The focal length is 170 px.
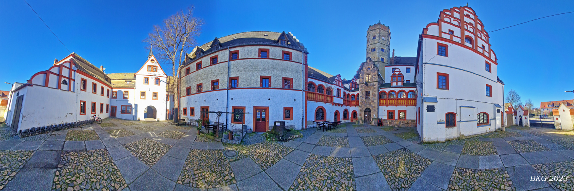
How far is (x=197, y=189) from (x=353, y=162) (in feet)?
21.2

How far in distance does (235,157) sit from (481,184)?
32.3 feet

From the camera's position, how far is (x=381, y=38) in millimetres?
30141

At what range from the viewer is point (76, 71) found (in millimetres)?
16125

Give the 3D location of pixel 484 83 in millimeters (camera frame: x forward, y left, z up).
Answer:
(14336, -16524, 974)

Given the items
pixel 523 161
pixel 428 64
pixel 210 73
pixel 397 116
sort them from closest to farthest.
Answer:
1. pixel 523 161
2. pixel 428 64
3. pixel 210 73
4. pixel 397 116

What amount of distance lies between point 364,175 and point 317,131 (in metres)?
8.24

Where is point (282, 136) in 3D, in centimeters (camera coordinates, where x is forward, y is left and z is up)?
(1147, 29, -272)

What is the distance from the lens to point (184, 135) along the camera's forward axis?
1241 cm

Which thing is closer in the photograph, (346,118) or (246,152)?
(246,152)

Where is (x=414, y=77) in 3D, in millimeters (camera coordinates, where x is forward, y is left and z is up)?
(24578, -18311, 2546)

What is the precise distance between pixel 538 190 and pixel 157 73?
34074 mm

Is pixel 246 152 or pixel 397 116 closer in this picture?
pixel 246 152

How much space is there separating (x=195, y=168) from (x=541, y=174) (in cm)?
1361

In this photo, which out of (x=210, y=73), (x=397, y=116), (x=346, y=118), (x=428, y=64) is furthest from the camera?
(x=346, y=118)

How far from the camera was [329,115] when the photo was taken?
2059 centimetres

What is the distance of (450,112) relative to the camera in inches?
465

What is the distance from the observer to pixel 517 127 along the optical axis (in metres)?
18.2

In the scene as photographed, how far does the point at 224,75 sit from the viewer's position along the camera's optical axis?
51.2 ft

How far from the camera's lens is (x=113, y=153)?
26.2 feet

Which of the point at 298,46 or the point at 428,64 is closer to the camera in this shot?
the point at 428,64

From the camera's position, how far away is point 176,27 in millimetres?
20562

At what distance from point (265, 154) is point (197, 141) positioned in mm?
4975
